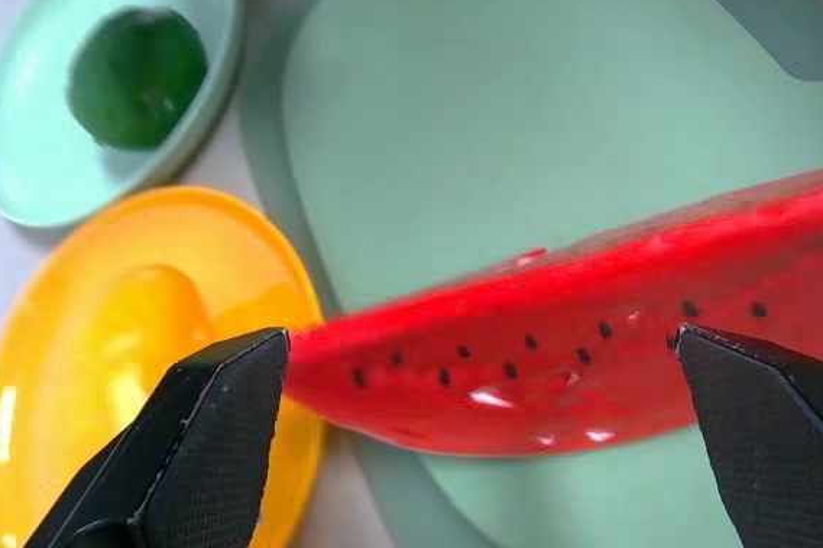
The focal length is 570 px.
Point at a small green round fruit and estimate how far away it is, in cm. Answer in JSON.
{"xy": [138, 73], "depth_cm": 25.6}
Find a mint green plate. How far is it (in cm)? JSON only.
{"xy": [35, 193], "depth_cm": 30.5}
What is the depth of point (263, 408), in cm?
8.9
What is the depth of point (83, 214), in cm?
27.9
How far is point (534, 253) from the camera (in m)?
0.20
